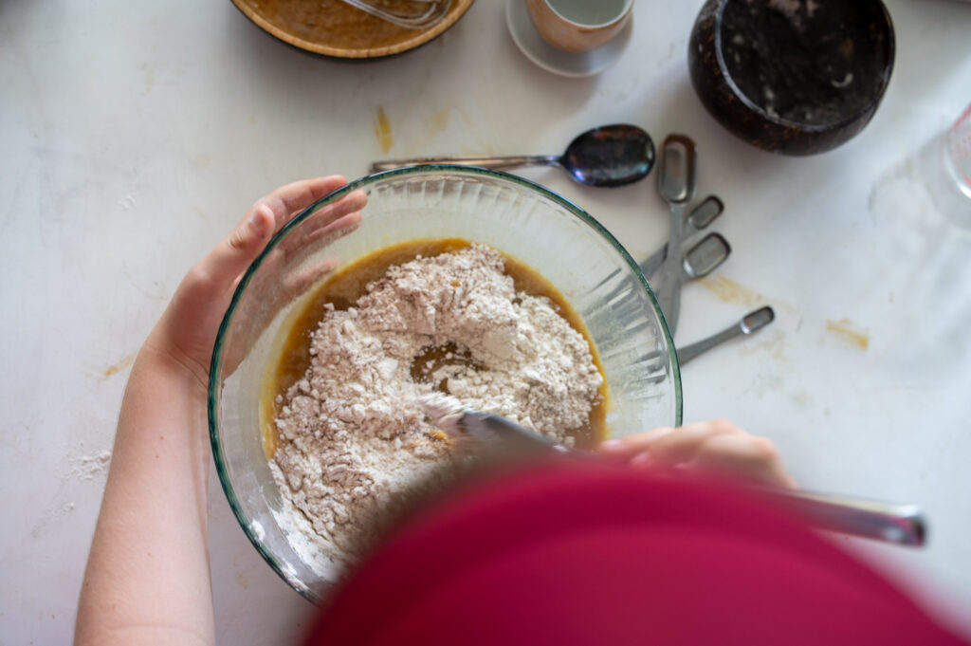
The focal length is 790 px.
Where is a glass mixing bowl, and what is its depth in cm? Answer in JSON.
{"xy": [411, 219], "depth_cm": 44.1}
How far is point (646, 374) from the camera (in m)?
0.43
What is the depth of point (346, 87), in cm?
49.0
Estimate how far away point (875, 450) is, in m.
0.49
